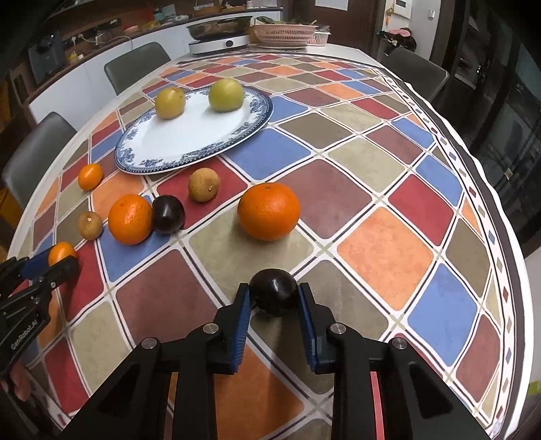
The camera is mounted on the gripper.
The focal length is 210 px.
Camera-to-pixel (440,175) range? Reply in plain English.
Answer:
19.2 cm from the camera.
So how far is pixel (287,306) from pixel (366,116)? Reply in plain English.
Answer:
Just about 28.3 cm.
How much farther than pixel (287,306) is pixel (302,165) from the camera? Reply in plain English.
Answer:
Approximately 8.1 cm.
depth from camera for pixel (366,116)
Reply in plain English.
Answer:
Somewhere near 24.8 cm.
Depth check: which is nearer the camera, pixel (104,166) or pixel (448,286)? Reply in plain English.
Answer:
I'd say pixel (448,286).
